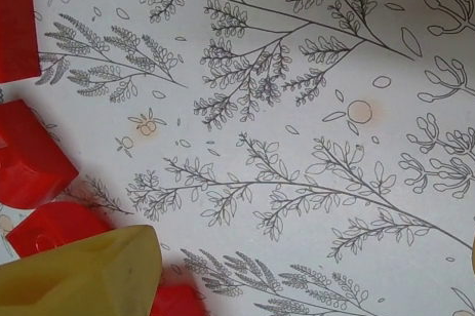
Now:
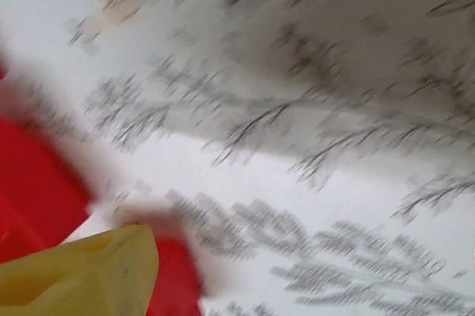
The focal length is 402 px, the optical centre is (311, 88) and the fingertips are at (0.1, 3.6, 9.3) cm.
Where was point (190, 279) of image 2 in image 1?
[200, 314]
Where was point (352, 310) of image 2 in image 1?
out of view
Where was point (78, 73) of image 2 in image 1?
[122, 170]
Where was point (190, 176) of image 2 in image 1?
[194, 236]
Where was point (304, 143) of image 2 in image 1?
[262, 208]
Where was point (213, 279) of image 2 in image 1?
[216, 314]
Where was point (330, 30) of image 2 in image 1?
[267, 135]
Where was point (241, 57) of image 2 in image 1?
[217, 155]
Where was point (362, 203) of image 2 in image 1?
[306, 249]
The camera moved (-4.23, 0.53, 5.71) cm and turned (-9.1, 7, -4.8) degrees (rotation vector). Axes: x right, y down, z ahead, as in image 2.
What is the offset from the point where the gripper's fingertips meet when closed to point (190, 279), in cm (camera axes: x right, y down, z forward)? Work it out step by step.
In image 1: (200, 314)
Lens distortion: small
With the camera's turn undone = (200, 314) rotated by (9.1, -7, 4.8) degrees = (139, 232)
Disparity in x = 139 - 190 = -51 px
Pixels from centre = 139 - 311 = -172 px
Depth = (focal length · move right - pixels from centre · move ahead) / disparity = (402 · (-4.23) - (-172) · 5.71) / (-51) = (-1700.46 - (-982.12)) / (-51) = -718.34 / (-51) = 14.1 cm
Right of the camera = (x - centre x) · depth / focal length = (190 - 311) · 14.1 / 402 = -4.2 cm
Down from the camera = (y - centre y) · depth / focal length = (279 - 88) · 14.1 / 402 = 6.7 cm
Offset = (right, down, depth) - fingertips = (-4.2, 6.7, 14.1) - (0.1, 3.6, 9.3) = (-4.3, 3.1, 4.8) cm
If I closed now, would that point be between the fingertips? no
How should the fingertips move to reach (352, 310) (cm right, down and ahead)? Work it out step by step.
In image 1: out of view, so can't triangulate
Depth by eye ≈ 13.0 cm
Right of the camera = (x - centre x) · depth / focal length = (352 - 311) · 13.0 / 402 = 1.3 cm
Down from the camera = (y - centre y) · depth / focal length = (310 - 88) · 13.0 / 402 = 7.2 cm
Offset = (right, down, depth) - fingertips = (1.3, 7.2, 13.0) - (0.1, 3.6, 9.3) = (1.2, 3.6, 3.7) cm
If I closed now, would that point be between the fingertips? no
